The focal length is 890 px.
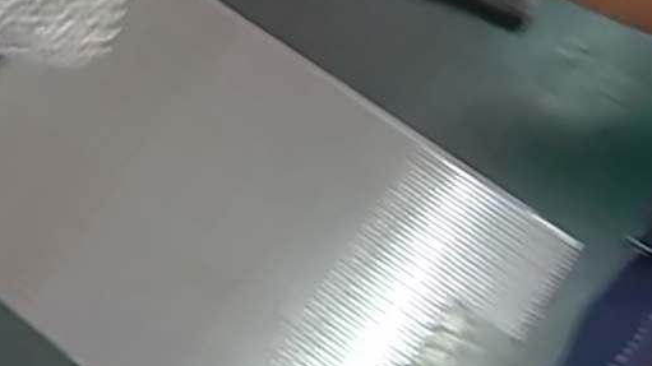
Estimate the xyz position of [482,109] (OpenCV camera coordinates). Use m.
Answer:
(0.102, -0.048, 0.565)

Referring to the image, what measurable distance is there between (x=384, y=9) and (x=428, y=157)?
11.8 centimetres

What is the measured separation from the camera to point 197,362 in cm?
47.8

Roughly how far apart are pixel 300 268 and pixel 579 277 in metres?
0.151

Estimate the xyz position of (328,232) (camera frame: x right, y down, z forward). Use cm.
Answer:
(0.3, 2.7, 49.7)

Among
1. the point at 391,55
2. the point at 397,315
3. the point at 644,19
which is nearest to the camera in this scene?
the point at 644,19

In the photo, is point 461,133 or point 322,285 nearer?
point 322,285

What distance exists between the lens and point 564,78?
0.523m

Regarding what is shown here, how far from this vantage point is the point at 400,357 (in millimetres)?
468

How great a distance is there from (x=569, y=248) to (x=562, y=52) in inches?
4.81

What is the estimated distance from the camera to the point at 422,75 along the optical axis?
0.574 metres

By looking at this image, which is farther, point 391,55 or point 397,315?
point 391,55

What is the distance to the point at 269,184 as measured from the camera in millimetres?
519

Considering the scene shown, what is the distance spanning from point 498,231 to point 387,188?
6.6cm

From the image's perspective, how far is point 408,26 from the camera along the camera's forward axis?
0.559 m

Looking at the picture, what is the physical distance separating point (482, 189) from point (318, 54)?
17.1 cm

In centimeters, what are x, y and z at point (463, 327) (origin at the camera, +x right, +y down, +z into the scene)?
(7.3, 7.6, 46.9)

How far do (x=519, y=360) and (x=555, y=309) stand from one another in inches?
1.28

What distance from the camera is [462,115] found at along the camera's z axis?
0.576m

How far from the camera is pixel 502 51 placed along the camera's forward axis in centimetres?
53.6

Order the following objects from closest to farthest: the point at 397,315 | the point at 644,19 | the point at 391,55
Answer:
the point at 644,19, the point at 397,315, the point at 391,55

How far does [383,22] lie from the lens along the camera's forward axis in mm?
566
